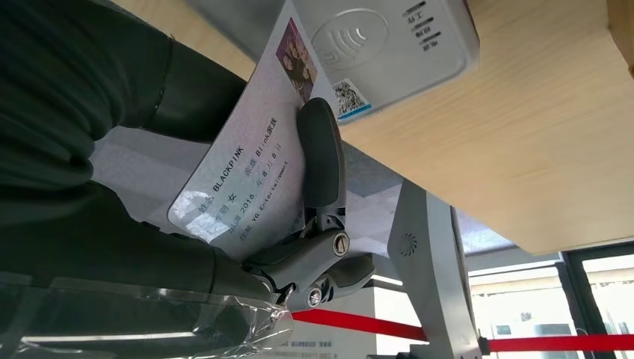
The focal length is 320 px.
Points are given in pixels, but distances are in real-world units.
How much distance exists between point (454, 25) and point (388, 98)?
0.144 feet

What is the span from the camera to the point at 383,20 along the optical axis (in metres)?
0.126

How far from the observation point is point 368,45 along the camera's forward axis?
135 millimetres

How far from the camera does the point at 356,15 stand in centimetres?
12.5

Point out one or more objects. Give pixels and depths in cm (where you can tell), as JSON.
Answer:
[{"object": "wooden desk", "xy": [487, 149]}, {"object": "ID card", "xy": [250, 168]}, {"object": "white card reader", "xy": [392, 38], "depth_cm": 13.2}]

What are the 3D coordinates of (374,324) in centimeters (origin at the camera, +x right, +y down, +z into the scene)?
(16.6, 39.6, 90.5)

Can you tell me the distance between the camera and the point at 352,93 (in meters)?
0.159

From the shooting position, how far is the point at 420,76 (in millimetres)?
148

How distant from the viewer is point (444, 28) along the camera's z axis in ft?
0.415

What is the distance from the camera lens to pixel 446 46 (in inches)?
5.25

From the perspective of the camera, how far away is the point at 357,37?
0.133 meters

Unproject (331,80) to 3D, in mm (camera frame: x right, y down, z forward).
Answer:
(7, -49, 153)

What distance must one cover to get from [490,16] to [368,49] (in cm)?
6.3
